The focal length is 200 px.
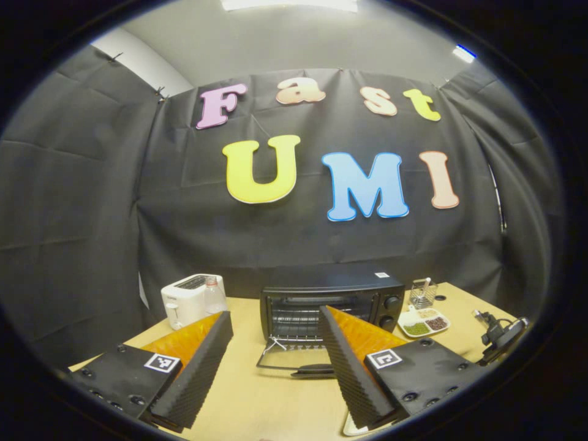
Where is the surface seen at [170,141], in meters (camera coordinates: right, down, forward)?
(-0.689, -0.530, 0.874)

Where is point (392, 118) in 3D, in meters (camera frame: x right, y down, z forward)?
(0.541, -0.605, 0.809)

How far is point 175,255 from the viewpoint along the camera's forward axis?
2.628ft

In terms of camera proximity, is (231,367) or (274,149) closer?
(231,367)

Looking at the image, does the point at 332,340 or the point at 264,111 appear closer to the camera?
the point at 332,340

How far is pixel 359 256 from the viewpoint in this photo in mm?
776

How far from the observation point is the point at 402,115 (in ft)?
2.644

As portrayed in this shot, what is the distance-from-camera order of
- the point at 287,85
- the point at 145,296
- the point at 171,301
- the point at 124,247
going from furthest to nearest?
1. the point at 287,85
2. the point at 145,296
3. the point at 124,247
4. the point at 171,301

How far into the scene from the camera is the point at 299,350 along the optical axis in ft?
1.370

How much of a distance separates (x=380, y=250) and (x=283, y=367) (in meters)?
0.623

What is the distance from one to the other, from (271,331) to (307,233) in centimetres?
46.1

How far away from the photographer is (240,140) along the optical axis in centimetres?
85.5

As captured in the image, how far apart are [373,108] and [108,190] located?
1.422m

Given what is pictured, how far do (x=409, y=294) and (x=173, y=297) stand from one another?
34.18 inches

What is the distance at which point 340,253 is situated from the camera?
2.578 ft

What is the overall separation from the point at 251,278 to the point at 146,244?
590 millimetres

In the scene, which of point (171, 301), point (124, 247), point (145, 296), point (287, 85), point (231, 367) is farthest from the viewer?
point (287, 85)

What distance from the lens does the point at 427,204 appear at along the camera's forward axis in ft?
2.467

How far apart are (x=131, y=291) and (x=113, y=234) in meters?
0.333

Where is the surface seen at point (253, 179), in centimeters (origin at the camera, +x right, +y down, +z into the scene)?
(-17.5, -20.7, 82.7)

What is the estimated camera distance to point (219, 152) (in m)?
0.848

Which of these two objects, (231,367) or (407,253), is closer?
(231,367)

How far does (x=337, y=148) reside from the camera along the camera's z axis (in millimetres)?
818
